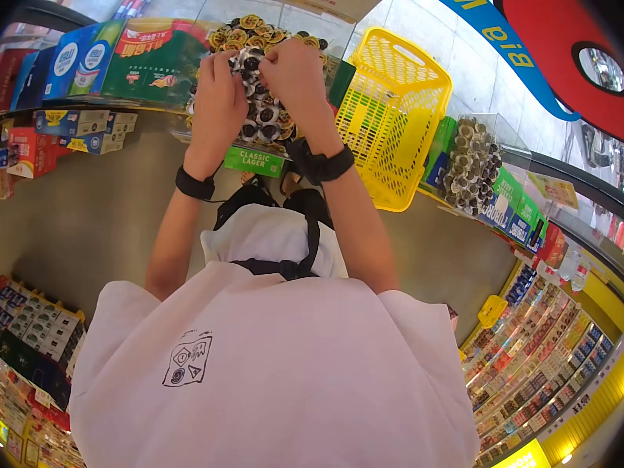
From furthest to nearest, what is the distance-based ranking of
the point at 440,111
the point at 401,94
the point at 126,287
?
the point at 401,94 → the point at 440,111 → the point at 126,287

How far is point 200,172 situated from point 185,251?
12.7 centimetres

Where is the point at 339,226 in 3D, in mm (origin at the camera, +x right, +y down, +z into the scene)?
(39, -10, 338)

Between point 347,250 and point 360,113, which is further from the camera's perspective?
point 360,113

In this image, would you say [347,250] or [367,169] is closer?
[347,250]

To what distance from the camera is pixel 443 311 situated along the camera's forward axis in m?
0.319

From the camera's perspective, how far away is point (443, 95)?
21.28 inches

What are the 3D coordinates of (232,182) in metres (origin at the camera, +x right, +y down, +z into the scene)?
(-0.459, -0.304, 1.317)

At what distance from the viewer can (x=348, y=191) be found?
0.320m

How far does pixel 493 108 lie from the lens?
1.355 metres

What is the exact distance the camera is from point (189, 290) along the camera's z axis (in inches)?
9.87

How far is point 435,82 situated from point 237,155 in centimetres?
90.2

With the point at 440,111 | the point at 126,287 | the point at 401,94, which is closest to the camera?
the point at 126,287

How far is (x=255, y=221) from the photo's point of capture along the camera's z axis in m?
0.458

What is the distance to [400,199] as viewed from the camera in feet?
2.185

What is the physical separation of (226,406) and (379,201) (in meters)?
0.648

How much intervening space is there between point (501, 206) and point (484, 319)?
2.257 m

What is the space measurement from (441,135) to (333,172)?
495 mm

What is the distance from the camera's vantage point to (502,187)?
0.673 m

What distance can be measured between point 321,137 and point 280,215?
24.0cm

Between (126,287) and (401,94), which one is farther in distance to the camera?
(401,94)

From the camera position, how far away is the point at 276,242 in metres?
0.413

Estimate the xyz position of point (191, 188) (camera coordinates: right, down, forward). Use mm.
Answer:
(-169, -66, 305)
